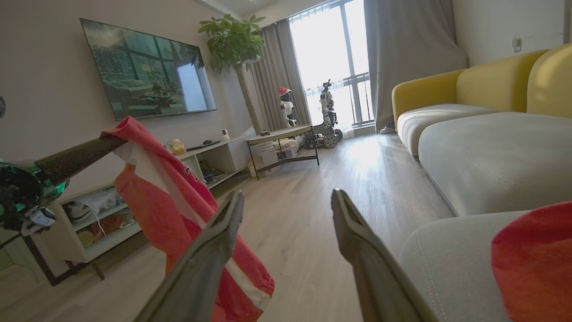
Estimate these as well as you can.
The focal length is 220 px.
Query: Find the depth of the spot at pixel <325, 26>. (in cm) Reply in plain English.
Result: I'd estimate 357 centimetres.
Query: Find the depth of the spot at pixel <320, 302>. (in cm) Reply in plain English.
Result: I'd estimate 74 centimetres.
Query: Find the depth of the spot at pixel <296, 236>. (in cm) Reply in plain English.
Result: I'd estimate 117 centimetres.
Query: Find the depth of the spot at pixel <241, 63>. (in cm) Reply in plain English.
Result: I'd estimate 295 centimetres.
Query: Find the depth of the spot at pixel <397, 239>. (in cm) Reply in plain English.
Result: I'd estimate 96 centimetres.
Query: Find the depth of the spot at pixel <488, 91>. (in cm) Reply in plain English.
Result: I'd estimate 162 centimetres.
